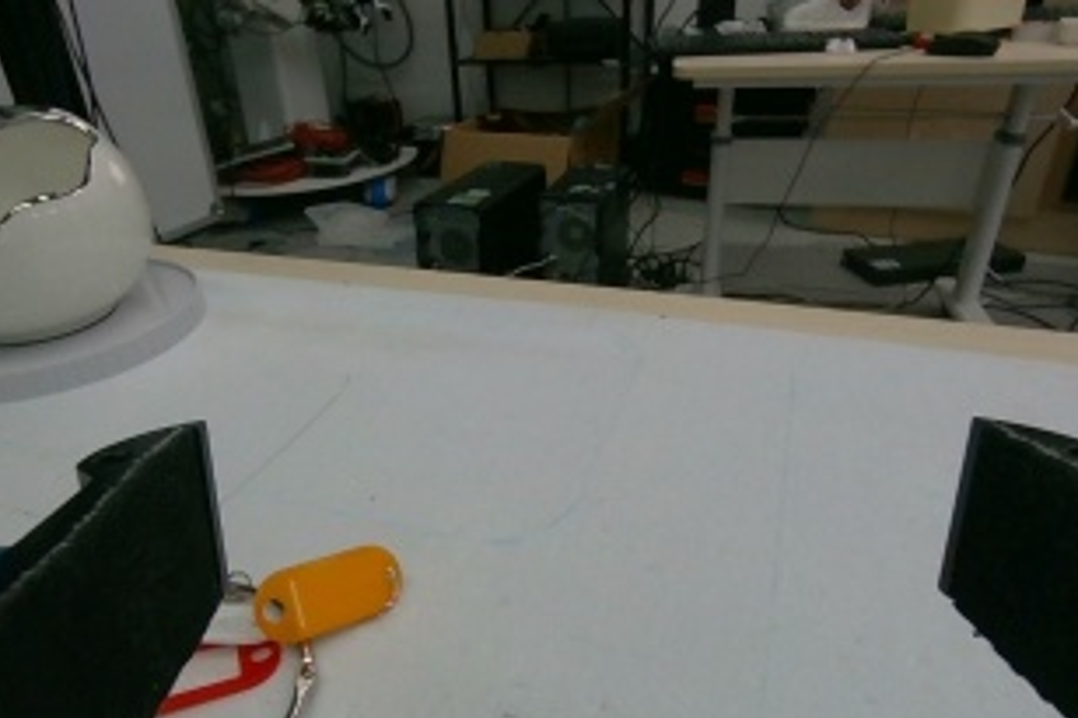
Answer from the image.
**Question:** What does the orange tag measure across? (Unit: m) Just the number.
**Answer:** 0.021

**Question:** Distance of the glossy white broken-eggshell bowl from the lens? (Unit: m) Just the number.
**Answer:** 0.347

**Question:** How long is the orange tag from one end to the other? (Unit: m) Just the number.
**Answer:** 0.044

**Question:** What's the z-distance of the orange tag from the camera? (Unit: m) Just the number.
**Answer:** 0.227

